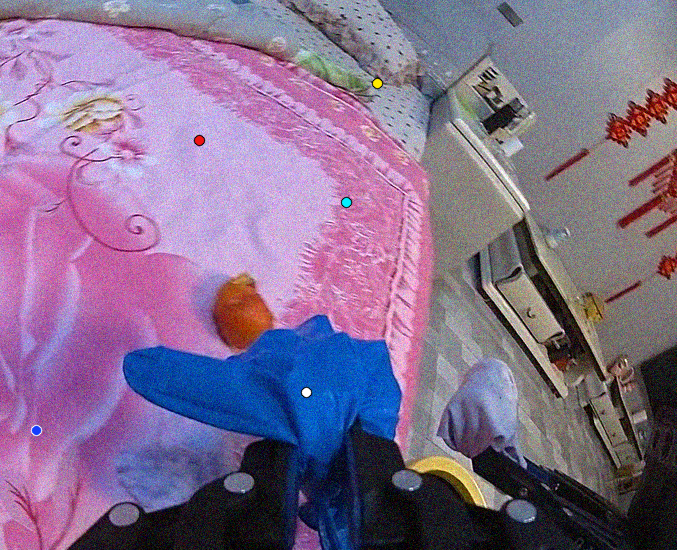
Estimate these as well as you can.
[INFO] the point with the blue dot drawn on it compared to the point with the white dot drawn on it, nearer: The point with the white dot drawn on it
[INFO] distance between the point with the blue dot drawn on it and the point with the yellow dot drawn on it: 1.473 m
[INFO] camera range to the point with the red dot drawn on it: 0.394 m
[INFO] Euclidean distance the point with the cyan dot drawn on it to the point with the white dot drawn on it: 0.423 m
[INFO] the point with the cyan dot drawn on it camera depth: 0.501 m
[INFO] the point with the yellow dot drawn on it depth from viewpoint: 1.313 m
